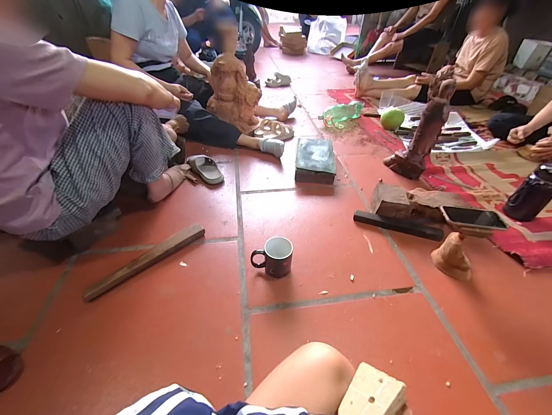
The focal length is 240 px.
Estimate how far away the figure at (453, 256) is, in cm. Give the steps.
Endpoints: (455, 231), (456, 279)
Real size ≈ 14.3 cm
Size in pixels = √((456 − 455)² + (279 − 231)²) = 48 px
Depth = focal length × real size / size in pixels = 240 × 14.3 / 48 = 71.5 cm
